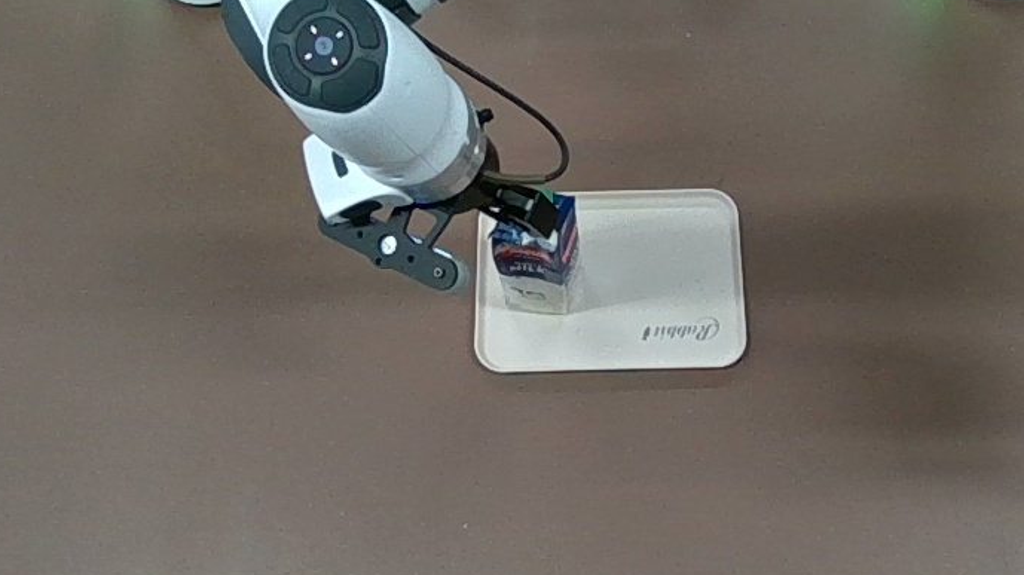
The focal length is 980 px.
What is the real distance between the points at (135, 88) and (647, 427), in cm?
77.8
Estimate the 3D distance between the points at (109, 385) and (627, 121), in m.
0.679
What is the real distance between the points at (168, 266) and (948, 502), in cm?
92.3
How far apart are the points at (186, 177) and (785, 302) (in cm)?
74.0
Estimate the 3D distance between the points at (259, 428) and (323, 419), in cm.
7.2
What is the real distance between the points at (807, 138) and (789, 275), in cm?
18.6
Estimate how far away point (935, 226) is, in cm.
115.6
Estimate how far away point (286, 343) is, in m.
1.123
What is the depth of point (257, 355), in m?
1.121
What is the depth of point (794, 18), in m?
1.263
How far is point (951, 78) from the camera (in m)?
1.225
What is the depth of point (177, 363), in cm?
111.6
